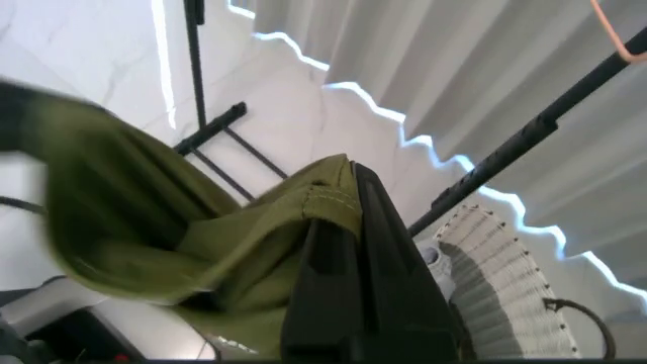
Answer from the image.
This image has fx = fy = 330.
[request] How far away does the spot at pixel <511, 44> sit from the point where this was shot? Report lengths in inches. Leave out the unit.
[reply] 38.5
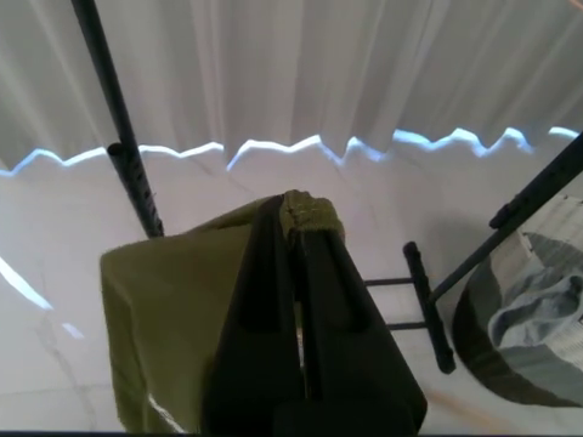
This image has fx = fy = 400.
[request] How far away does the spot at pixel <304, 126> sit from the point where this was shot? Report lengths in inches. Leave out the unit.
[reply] 57.2
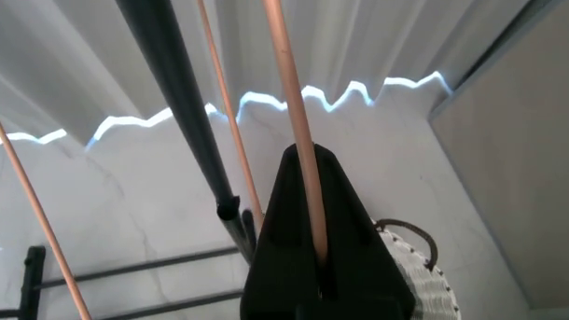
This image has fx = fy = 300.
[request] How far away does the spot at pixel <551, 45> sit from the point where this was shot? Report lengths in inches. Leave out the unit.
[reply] 33.6
